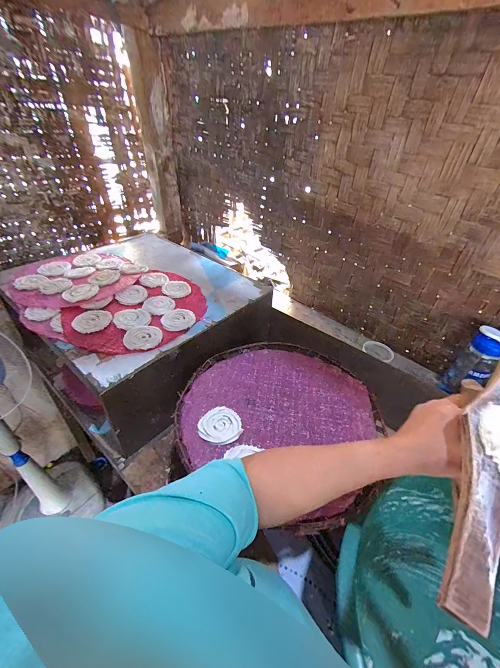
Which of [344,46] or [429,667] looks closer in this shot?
[429,667]

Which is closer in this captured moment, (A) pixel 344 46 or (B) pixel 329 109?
(A) pixel 344 46

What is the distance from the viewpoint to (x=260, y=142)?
2.923 ft

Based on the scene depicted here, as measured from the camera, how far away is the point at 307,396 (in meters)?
0.601

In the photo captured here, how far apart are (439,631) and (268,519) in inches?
17.16

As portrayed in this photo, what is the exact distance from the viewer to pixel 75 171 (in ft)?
3.428

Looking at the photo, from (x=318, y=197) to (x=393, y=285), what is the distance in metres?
0.321

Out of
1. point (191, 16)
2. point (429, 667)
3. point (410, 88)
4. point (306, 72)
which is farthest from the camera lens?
point (191, 16)

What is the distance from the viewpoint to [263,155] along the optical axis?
0.907 meters

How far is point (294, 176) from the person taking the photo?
2.851 ft

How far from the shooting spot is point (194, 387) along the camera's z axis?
592mm

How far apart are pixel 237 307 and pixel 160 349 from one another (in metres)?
0.237

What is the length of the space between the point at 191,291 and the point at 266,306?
0.214m

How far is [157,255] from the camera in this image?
997 millimetres

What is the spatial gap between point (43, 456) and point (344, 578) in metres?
1.447

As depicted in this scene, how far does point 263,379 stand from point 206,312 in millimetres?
237

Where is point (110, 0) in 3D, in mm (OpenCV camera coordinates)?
(-395, -941, 836)

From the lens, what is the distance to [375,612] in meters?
0.500

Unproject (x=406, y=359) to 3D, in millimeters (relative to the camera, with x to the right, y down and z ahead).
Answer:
(453, 74, 856)

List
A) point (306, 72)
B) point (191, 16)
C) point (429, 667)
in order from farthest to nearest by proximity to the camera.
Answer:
1. point (191, 16)
2. point (306, 72)
3. point (429, 667)

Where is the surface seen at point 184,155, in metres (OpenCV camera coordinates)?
(-0.260, -0.709, 1.174)

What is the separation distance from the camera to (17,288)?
2.445 feet

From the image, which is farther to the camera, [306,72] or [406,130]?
[306,72]
